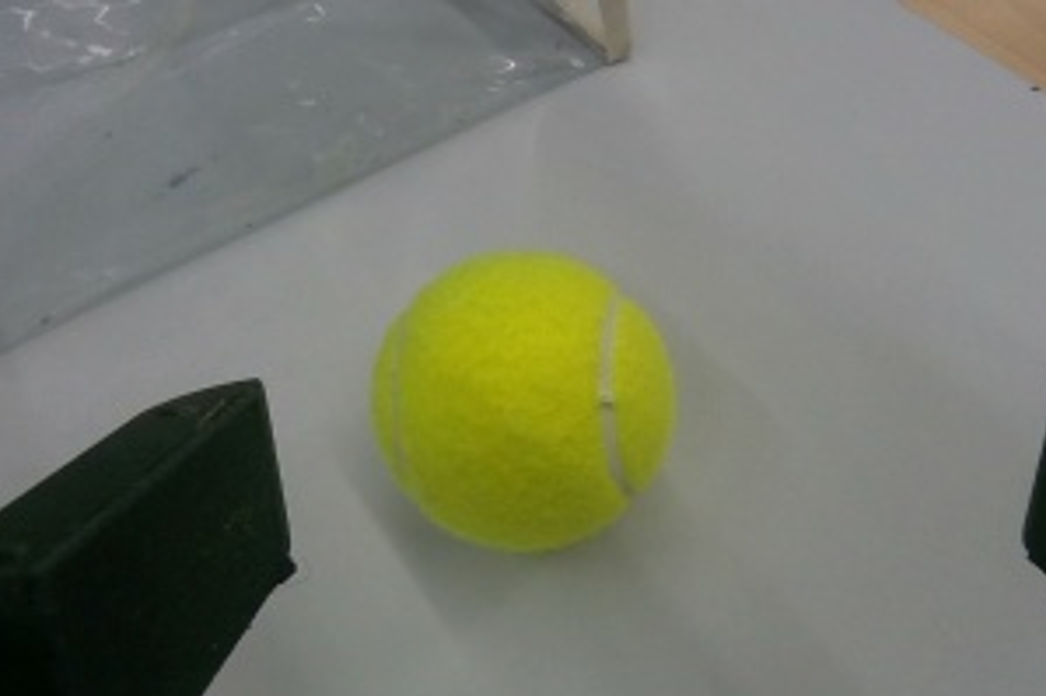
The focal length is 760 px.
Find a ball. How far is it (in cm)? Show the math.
Location: (526, 396)
Opposite edges: (423, 512), (617, 296)
Size in the image = sqrt((617 - 423)^2 + (512 - 296)^2) = 290 px
Actual size: about 6.0 cm
Distance from the camera = focal length * actual size / size in the image = 760 * 6.0 / 290 = 15.7 cm
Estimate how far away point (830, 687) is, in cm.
17.7
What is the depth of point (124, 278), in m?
0.23
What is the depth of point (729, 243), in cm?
24.3
